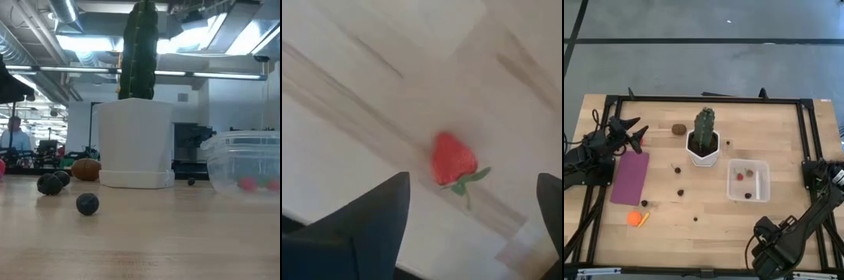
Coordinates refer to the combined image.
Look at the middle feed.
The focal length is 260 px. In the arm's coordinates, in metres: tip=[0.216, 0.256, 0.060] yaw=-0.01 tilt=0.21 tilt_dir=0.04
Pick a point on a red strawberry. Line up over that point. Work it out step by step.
Red strawberry: at (454, 162)
Spot straight below the gripper: (449, 132)
Gap right in the picture ~ 0.000 m
Gap up in the picture ~ -0.015 m
Picture right, in the arm's axes = (cos(yaw), sin(yaw)) = (cos(-0.01), sin(-0.01)) = (1.000, -0.010)
Picture up, in the arm's axes = (-sin(yaw), cos(yaw)) = (0.010, 1.000)
Move = gap right * picture right + gap up * picture up = 0.000 * (1.000, -0.010) + (-0.015) * (0.010, 1.000) = (0.000, -0.015) m
New position = tip + move = (0.216, 0.256) + (0.000, -0.015) = (0.216, 0.241) m
Length of the move = sqrt(0.000**2 + (-0.015)**2) = 0.015 m
Lined up before the move (within 0.02 m)? 0.015 < 0.02, so yes
